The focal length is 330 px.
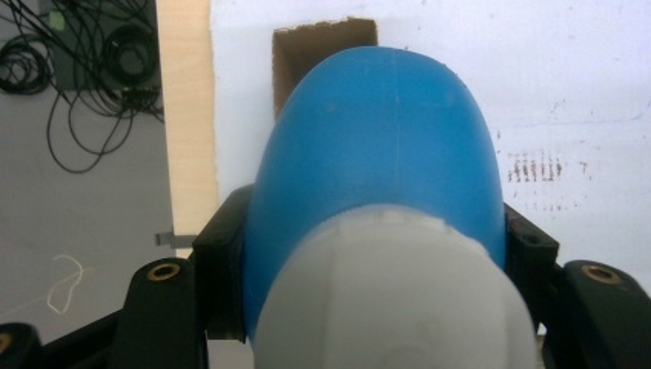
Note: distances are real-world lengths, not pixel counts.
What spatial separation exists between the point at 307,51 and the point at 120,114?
109.7 centimetres

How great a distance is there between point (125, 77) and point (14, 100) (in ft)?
1.52

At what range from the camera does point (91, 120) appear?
120.0 centimetres

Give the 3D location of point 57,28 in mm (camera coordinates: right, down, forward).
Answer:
(-911, -531, 1122)

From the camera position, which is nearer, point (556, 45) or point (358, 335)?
point (358, 335)

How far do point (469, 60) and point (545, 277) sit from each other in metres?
0.45

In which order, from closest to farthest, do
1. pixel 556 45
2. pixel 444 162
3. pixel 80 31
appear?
pixel 444 162 < pixel 556 45 < pixel 80 31

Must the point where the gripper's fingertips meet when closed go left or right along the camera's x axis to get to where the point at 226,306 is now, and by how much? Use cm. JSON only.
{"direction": "left", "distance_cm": 3.2}

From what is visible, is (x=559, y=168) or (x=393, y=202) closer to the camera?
(x=393, y=202)

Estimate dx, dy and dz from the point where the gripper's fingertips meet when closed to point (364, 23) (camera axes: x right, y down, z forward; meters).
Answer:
(0.026, -0.157, 0.196)

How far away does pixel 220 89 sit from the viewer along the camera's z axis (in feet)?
1.61

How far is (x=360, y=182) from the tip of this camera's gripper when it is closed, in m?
0.05

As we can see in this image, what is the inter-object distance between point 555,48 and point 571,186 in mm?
191

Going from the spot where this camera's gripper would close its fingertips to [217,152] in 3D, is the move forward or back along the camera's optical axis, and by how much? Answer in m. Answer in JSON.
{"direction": "forward", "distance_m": 0.386}

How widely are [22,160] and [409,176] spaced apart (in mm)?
1651

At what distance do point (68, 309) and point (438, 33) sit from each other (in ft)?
5.16

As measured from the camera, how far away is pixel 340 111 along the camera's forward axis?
74 millimetres

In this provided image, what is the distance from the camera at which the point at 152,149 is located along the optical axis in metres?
1.19

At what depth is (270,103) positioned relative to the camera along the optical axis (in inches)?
19.16

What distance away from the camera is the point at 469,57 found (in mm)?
457

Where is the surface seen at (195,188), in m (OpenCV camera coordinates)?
(-0.203, 0.005, 0.519)

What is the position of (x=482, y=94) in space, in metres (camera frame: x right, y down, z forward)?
(0.217, -0.125, 0.460)

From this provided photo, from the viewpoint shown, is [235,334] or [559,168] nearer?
[235,334]

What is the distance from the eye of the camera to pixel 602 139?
0.45m

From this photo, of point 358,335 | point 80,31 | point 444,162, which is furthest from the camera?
point 80,31

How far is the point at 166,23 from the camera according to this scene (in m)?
0.50

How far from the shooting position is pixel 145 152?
1.20 m
